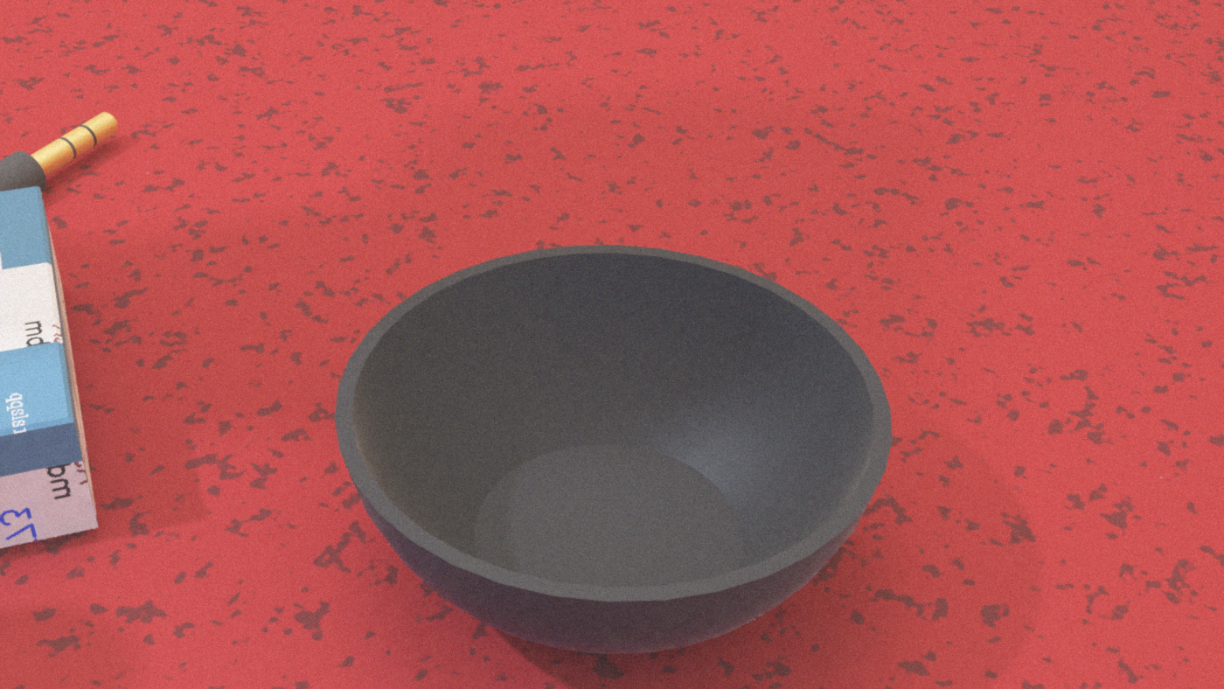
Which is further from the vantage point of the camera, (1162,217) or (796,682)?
(1162,217)

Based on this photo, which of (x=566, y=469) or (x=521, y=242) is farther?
(x=521, y=242)

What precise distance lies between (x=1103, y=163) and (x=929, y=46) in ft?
0.25

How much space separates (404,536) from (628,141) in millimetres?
201

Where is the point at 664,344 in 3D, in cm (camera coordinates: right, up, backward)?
(1.1, 0.0, -31.7)

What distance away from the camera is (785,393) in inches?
11.96

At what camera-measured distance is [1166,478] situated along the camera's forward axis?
1.049 feet

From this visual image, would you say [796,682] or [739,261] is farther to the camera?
[739,261]

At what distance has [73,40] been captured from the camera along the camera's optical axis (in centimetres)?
46.0

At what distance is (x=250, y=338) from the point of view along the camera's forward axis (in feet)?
1.14

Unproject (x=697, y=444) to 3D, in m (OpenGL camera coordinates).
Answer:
(0.017, -0.020, -0.313)

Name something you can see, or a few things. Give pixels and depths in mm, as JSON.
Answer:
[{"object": "bowl", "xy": [612, 443], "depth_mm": 316}]

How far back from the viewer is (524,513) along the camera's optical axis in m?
0.30

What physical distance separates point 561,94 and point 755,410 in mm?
166

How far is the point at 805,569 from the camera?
0.818 ft

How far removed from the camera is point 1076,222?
398 mm

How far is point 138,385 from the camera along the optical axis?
33.3cm
